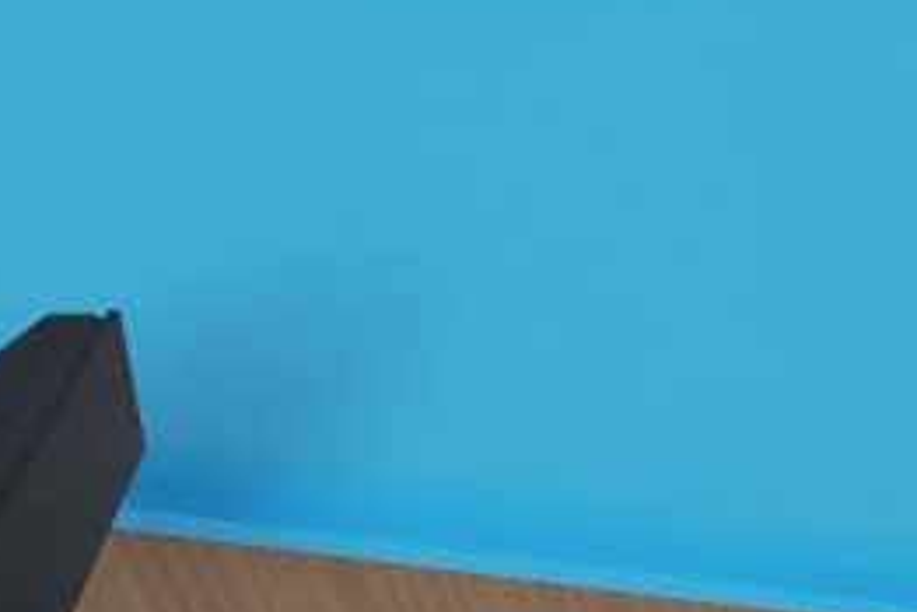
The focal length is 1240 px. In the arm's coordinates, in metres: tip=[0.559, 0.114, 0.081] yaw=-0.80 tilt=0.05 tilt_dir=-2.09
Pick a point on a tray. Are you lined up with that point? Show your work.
Tray: at (530, 33)
Going straight down, the gripper lands at: (555, 17)
Gap right in the image ≈ -0.004 m
Gap up in the image ≈ -0.002 m
Image right, in the arm's axes = (cos(yaw), sin(yaw)) = (cos(-0.80), sin(-0.80)) = (0.697, -0.717)
Image up, in the arm's axes = (-sin(yaw), cos(yaw)) = (0.717, 0.697)
Move = gap right × image right + gap up × image up = -0.004 × (0.697, -0.717) + (-0.002) × (0.717, 0.697) = (-0.004, 0.001) m
Target = tip + move = (0.559, 0.114) + (-0.004, 0.001) = (0.555, 0.115) m
Length of the move = √((-0.004)² + 0.001²) = 0.004 m
Lined up (within 0.02 m)? 0.004 < 0.02, so yes
